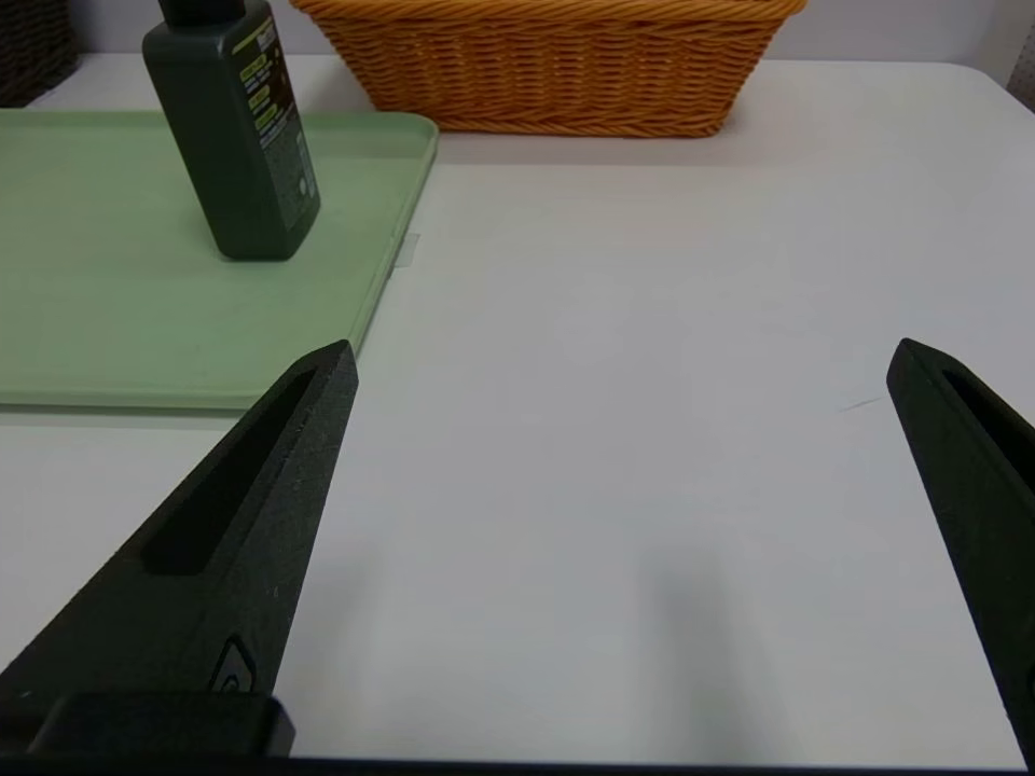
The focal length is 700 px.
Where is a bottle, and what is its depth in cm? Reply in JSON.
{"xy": [211, 52], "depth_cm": 27.1}
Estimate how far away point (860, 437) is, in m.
0.258
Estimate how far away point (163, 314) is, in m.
0.309
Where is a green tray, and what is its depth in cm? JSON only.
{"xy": [58, 298], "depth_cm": 31.9}
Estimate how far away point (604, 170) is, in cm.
41.9
